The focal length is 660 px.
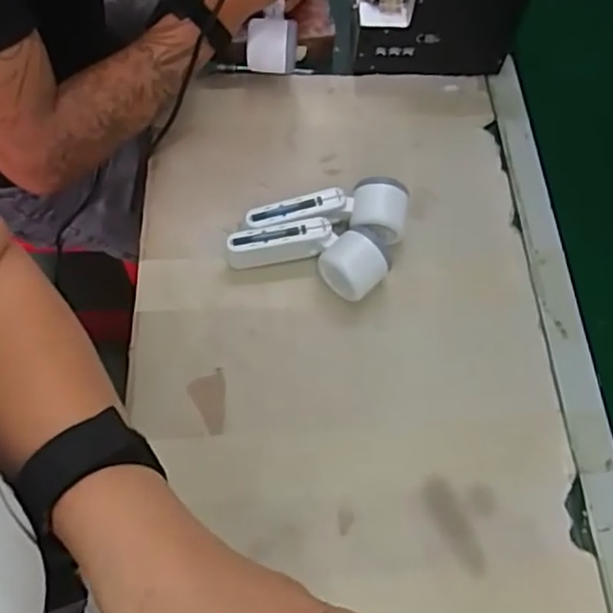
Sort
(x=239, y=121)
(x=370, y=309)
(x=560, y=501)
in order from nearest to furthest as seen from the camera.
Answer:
1. (x=560, y=501)
2. (x=370, y=309)
3. (x=239, y=121)

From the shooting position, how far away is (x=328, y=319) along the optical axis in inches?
26.09

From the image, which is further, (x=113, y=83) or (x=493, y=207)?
(x=493, y=207)

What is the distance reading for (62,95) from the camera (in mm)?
600

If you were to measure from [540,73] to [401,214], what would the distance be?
2.764 ft

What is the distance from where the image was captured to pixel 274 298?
66.4cm

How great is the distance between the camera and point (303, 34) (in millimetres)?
741

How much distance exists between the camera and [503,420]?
63.3 cm

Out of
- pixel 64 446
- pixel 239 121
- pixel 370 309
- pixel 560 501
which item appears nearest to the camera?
pixel 64 446

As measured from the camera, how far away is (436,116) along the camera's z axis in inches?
29.51

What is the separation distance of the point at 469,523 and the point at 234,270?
31.6cm

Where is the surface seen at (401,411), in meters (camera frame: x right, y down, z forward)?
(0.089, 0.095, 0.639)

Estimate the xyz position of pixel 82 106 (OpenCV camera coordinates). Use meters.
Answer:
(-0.208, -0.186, 0.600)

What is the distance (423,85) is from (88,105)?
38.8 cm

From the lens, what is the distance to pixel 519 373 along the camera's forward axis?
0.647m

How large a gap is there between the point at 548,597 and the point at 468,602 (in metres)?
0.068

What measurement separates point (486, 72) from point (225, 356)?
0.453m

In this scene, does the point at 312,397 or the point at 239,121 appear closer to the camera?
the point at 312,397

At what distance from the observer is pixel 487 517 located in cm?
60.2

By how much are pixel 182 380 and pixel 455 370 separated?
10.18 inches

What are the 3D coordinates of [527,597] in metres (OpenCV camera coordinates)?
(0.180, 0.231, 0.572)

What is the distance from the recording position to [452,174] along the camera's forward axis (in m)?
0.718

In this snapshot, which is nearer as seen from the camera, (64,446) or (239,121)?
(64,446)
